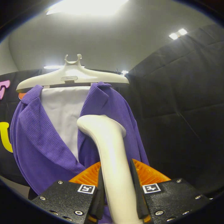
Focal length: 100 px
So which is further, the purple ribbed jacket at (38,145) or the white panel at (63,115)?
white panel
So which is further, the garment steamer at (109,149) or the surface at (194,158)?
surface at (194,158)
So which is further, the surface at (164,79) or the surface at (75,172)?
surface at (164,79)
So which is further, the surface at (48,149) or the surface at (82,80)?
surface at (82,80)
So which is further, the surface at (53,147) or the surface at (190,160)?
surface at (190,160)
